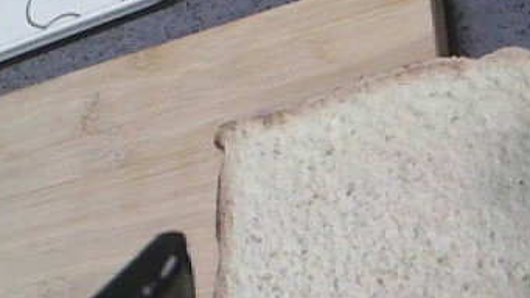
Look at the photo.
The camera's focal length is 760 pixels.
What forward advance puts the fingertips level with the bread at <383, 205>? [inches]

5.0 inches

From the jaws, how far left or right is the bread at <383, 205>? [inches]

Right: 0.2 inches

